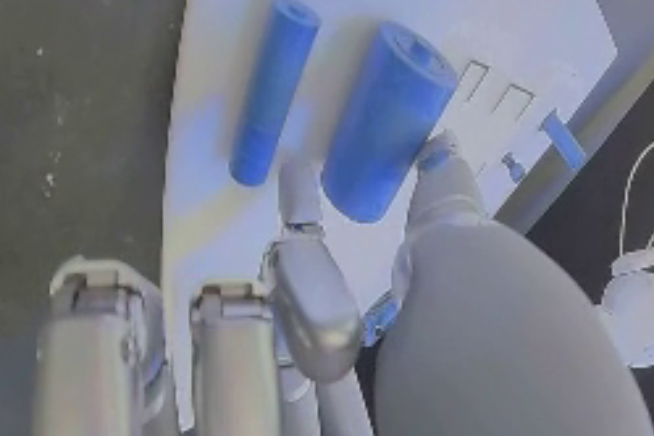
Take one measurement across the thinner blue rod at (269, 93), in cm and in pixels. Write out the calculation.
Actual size ≈ 4.9 cm
Edge pixels: (240, 183), (299, 6)
Apparent size = √((299 - 240)² + (183 - 6)²) = 187 px
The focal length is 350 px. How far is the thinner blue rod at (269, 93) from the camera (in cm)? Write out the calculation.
Depth = focal length · actual size / apparent size = 350 · 4.9 / 187 = 9.2 cm
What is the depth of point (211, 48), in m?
0.087
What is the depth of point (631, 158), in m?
0.646
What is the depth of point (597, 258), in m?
0.727
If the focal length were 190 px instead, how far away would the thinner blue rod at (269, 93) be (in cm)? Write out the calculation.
Depth = focal length · actual size / apparent size = 190 · 4.9 / 187 = 5.0 cm
